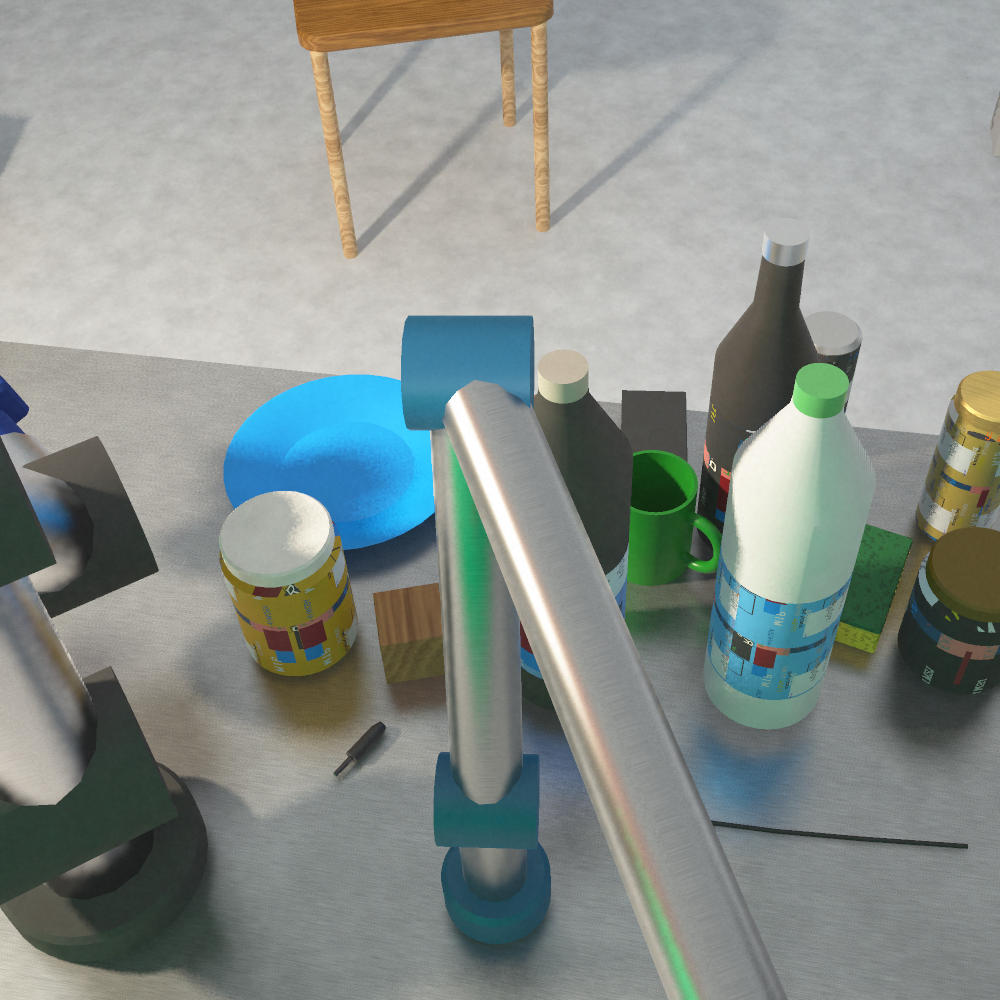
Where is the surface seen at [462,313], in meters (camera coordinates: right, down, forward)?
(-0.069, -0.343, 2.330)

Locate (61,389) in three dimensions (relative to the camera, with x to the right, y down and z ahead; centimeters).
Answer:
(-42.0, -10.6, 121.1)

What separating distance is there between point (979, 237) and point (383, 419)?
1.674 meters

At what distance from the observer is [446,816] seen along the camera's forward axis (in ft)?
2.410

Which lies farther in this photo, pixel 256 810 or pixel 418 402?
pixel 256 810

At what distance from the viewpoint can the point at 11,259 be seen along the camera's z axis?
2495 mm

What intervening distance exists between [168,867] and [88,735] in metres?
0.146

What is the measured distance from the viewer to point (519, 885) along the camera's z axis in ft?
2.679

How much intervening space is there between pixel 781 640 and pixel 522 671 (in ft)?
0.641

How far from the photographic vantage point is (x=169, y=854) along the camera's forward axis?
0.850 meters

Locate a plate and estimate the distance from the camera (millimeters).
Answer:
(338, 456), 1131 millimeters

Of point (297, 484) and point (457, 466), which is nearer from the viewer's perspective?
point (457, 466)

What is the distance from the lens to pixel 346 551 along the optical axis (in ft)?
3.489

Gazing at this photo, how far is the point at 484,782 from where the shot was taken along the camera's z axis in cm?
72.4

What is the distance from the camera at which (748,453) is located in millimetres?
780

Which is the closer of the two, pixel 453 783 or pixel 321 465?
pixel 453 783

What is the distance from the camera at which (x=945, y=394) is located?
2138mm

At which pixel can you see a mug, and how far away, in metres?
[666, 530], 0.975 metres

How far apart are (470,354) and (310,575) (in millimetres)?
361
